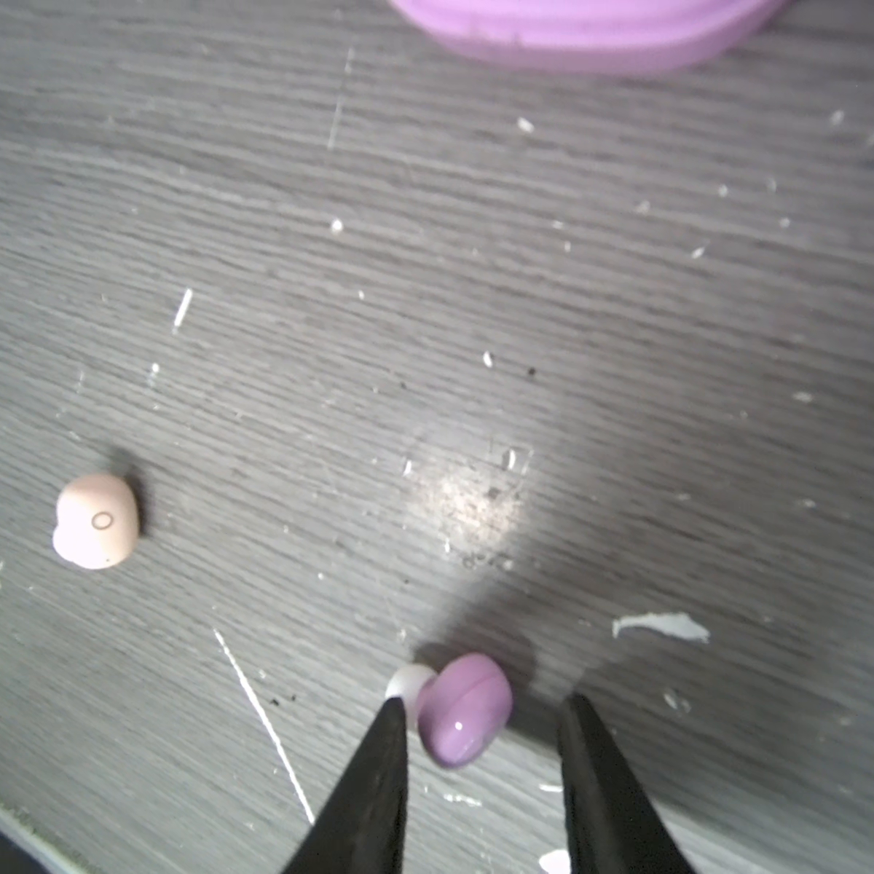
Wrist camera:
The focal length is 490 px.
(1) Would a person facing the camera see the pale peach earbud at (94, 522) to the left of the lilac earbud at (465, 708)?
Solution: no
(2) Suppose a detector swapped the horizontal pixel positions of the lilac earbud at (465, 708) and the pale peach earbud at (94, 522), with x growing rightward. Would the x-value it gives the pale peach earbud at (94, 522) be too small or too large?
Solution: too large
